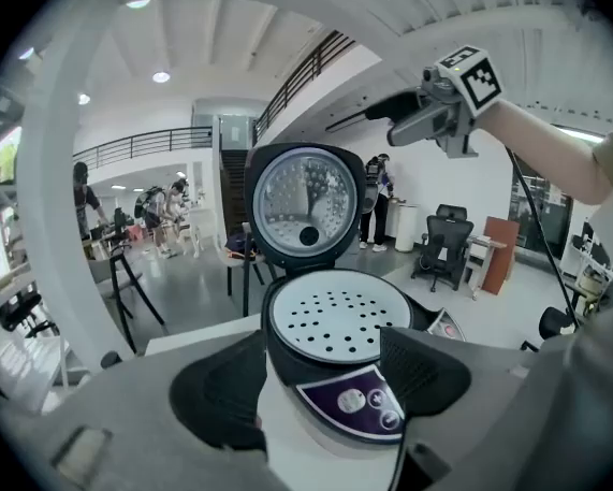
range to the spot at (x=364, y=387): 0.104 metres.
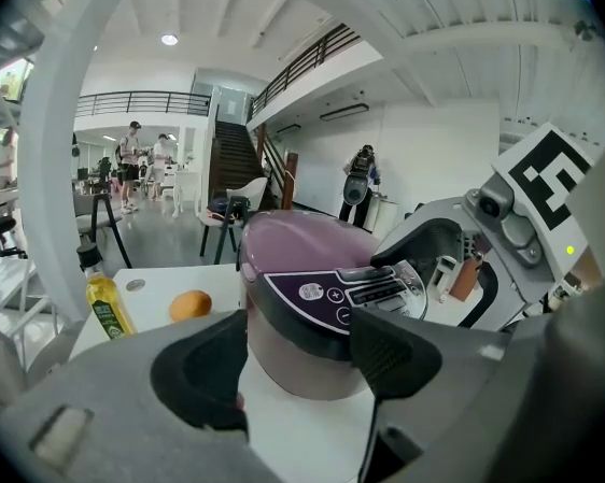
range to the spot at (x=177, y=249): 1.462 metres.
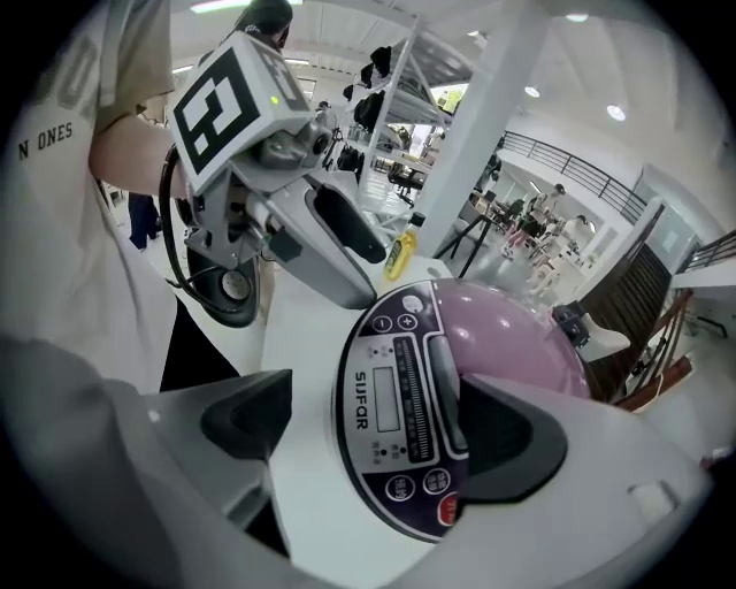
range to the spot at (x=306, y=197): 0.117 metres.
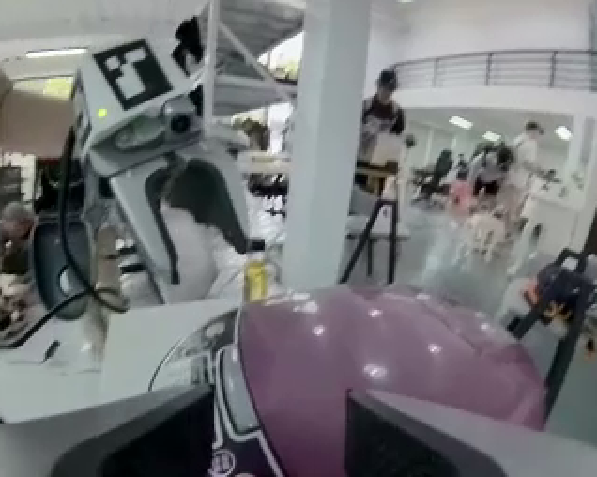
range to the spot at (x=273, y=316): 0.244 metres.
